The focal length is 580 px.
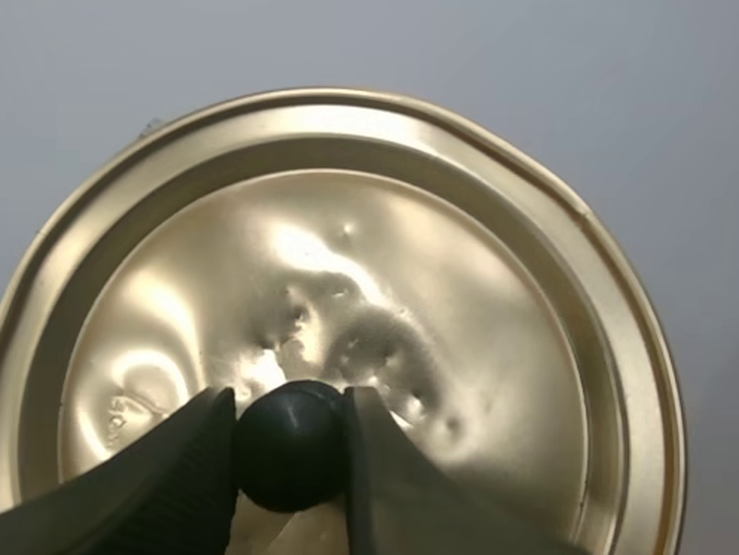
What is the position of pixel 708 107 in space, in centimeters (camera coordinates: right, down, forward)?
(22.9, -11.5, 39.3)

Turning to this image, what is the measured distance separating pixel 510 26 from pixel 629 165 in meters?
0.12

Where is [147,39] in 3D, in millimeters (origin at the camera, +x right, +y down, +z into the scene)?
(-148, -159, 378)

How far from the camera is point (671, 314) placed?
400 millimetres

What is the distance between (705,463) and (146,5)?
20.36 inches

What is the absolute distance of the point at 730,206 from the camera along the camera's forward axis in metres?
0.40

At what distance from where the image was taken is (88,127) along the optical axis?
381 millimetres

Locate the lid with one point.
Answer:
(357,255)

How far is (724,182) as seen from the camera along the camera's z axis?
0.40 meters

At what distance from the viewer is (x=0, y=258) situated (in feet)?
1.26

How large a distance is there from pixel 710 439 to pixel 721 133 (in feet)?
0.73

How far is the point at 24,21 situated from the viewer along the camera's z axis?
14.18 inches

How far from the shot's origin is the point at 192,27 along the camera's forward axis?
380mm

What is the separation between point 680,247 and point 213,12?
35.1cm

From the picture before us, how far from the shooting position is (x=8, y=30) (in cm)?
35.9
